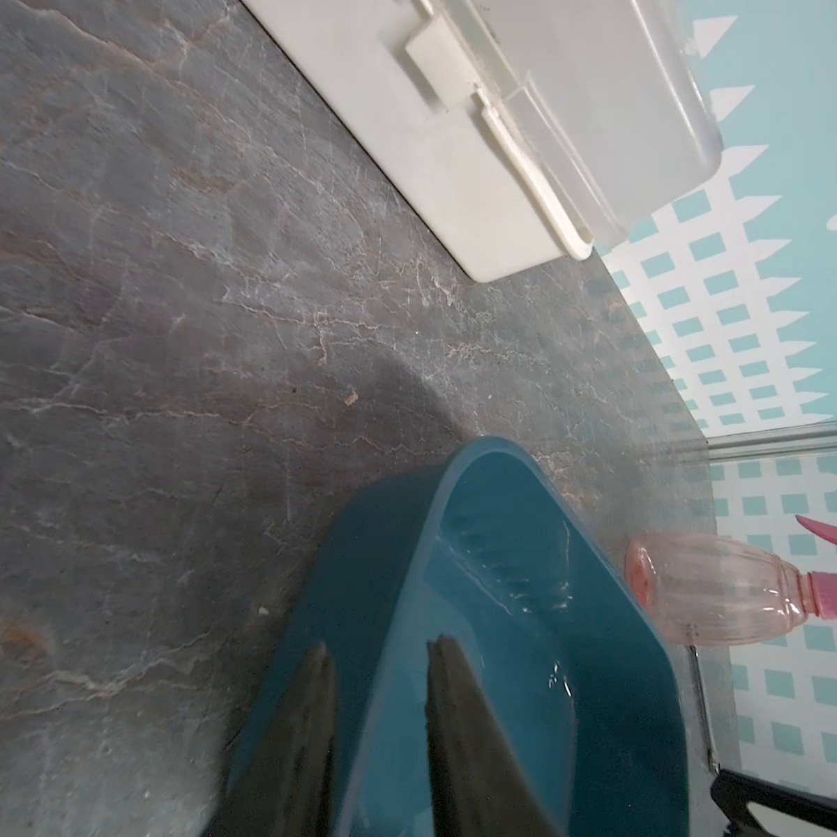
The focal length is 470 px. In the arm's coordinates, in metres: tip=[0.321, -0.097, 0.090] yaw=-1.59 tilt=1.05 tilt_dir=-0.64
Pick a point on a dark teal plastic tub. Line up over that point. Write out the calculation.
Dark teal plastic tub: at (459, 550)
Where the gripper would land: (200, 637)
Gap right in the picture ≈ 0.125 m
Gap up in the picture ≈ 0.026 m
Picture right, in the arm's axes = (cos(yaw), sin(yaw)) = (cos(-1.59), sin(-1.59)) = (-0.019, -1.000)
Picture up, in the arm's axes = (-sin(yaw), cos(yaw)) = (1.000, -0.019)
Move = gap right × picture right + gap up × picture up = 0.125 × (-0.019, -1.000) + 0.026 × (1.000, -0.019) = (0.024, -0.125) m
Target = tip + move = (0.321, -0.097) + (0.024, -0.125) = (0.345, -0.222) m
Distance to move = √(0.024² + (-0.125)²) = 0.127 m
Lined up already (within 0.02 m)? 0.127 ≥ 0.02, so no
